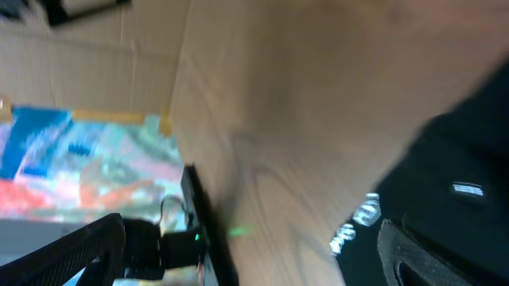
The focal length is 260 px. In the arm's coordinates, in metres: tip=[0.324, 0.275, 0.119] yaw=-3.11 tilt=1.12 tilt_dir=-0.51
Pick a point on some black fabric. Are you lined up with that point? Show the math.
Black fabric: at (458, 152)
Where the gripper would land if it went straight down: (400, 210)
Gap right in the image ≈ 0.029 m
Gap up in the image ≈ 0.031 m
Image right, in the arm's axes = (cos(yaw), sin(yaw)) = (cos(-3.11), sin(-3.11)) = (-1.000, -0.032)
Image up, in the arm's axes = (-sin(yaw), cos(yaw)) = (0.032, -1.000)
Move = gap right * image right + gap up * image up = 0.029 * (-1.000, -0.032) + 0.031 * (0.032, -1.000) = (-0.028, -0.032) m
Target = tip + move = (0.324, 0.275) + (-0.028, -0.032) = (0.296, 0.243) m
Length of the move = sqrt((-0.028)^2 + (-0.032)^2) = 0.043 m
Lined up (within 0.02 m)? 0.043 >= 0.02, so no
